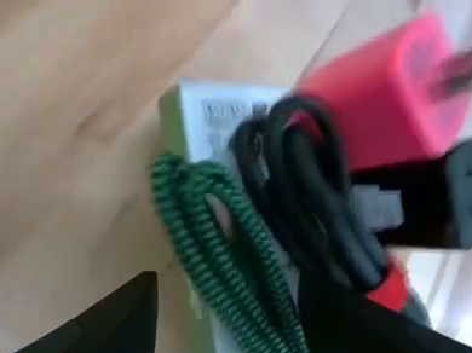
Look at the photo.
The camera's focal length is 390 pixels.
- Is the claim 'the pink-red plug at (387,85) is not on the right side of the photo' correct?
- No
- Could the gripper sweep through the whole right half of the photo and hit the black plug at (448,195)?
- Yes
